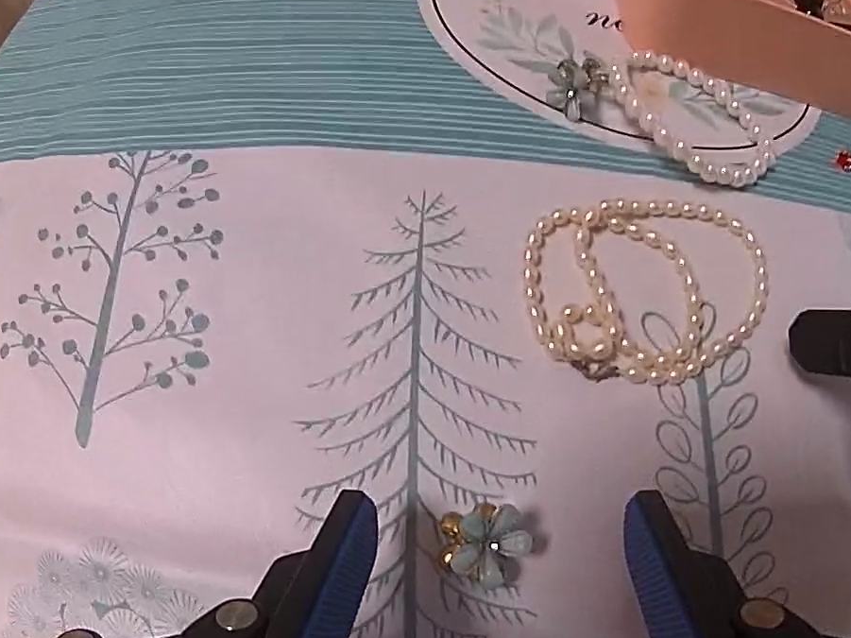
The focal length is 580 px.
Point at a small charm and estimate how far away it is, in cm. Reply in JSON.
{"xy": [483, 544], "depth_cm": 14.4}
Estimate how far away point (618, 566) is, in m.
0.14
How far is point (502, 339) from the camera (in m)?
0.17
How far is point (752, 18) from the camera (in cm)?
19.5
